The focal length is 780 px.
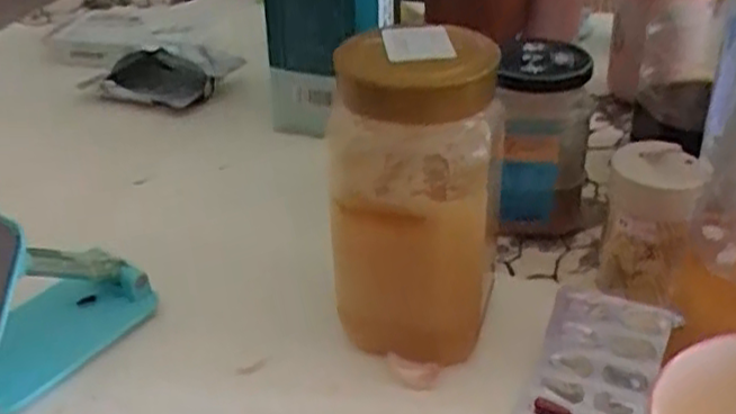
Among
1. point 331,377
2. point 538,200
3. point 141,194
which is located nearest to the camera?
point 331,377

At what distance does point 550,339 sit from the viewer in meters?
0.394

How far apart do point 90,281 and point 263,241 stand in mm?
227

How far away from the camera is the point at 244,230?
63.4 centimetres

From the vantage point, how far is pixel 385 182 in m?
0.366

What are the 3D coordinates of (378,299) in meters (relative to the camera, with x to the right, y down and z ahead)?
(0.005, 0.045, 0.379)

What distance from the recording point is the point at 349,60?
0.363 m

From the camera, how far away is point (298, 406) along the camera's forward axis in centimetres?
38.9

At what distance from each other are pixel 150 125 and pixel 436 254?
0.395 metres

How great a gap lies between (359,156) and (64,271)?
0.175 metres

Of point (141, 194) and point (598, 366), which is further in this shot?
point (141, 194)

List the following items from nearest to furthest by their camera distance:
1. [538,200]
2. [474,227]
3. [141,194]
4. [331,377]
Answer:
[474,227]
[331,377]
[538,200]
[141,194]

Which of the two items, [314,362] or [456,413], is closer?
[456,413]

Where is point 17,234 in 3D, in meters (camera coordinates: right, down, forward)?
(-0.157, 0.012, 0.350)

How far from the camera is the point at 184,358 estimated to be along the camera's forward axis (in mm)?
414

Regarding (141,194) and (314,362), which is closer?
(314,362)

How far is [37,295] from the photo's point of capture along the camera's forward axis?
16.67 inches

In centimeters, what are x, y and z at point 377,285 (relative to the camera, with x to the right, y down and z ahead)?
(0.5, 3.7, 37.3)

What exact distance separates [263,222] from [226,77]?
0.148 metres

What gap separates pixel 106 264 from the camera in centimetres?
43.0

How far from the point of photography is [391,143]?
1.168 feet

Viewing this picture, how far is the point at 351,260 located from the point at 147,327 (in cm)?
13.1

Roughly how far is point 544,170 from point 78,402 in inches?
11.49
